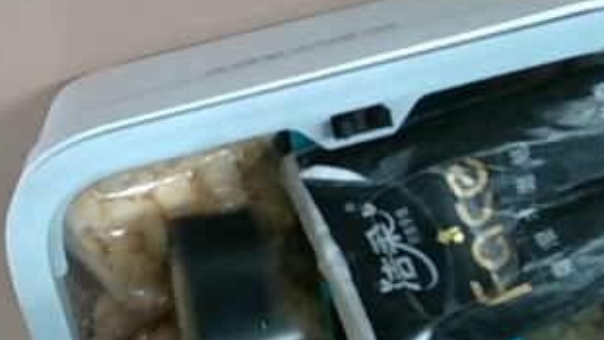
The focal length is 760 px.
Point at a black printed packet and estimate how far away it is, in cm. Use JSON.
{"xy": [469, 230], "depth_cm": 15.5}
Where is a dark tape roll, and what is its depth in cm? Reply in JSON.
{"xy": [235, 333], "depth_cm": 16.1}
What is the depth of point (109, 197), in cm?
17.3
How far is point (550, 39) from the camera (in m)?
0.144
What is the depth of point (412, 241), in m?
0.157
